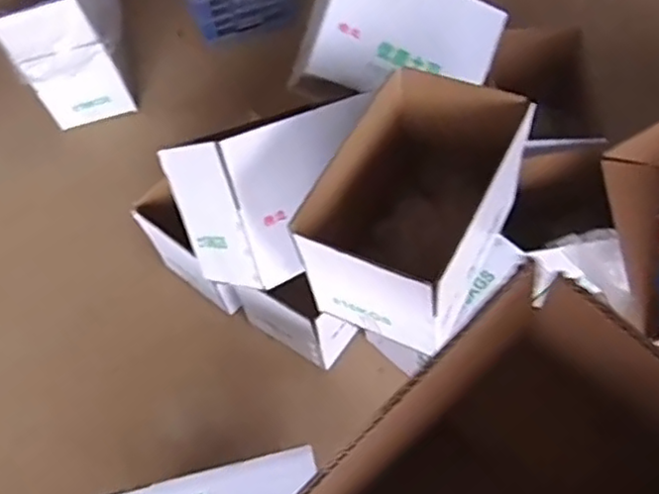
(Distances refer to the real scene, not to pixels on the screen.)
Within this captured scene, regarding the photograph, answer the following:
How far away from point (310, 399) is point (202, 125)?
3.785ft

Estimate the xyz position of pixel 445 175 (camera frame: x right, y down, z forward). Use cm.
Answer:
(22.7, -14.0, 128.0)

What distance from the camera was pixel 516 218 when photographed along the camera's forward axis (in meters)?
1.50

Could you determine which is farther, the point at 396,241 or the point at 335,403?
the point at 335,403

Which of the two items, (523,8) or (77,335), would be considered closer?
(523,8)

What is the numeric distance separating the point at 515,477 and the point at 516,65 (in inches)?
60.19

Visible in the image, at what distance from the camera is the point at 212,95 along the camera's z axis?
232.2cm

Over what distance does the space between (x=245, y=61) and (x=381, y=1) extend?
0.96m

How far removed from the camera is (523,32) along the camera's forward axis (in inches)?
71.86

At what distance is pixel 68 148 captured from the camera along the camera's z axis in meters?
2.33

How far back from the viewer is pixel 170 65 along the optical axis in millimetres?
2341

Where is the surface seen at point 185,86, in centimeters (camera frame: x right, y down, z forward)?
(-51.0, -57.0, 232.7)

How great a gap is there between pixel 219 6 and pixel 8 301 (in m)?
1.23

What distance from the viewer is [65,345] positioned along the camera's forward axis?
7.507ft

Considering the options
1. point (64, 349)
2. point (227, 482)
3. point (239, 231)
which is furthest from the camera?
point (64, 349)

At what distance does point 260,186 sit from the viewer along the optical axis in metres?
1.27

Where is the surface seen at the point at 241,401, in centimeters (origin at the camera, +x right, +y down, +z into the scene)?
(-22.5, 39.5, 167.3)

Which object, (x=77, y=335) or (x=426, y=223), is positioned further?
(x=77, y=335)

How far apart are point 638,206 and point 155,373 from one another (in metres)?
1.27

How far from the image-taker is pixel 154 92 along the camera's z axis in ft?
7.64

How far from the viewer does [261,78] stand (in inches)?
91.34

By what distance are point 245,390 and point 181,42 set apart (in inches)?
51.61

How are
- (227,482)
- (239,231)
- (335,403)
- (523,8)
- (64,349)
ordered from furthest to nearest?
(64,349) > (523,8) > (335,403) > (239,231) > (227,482)
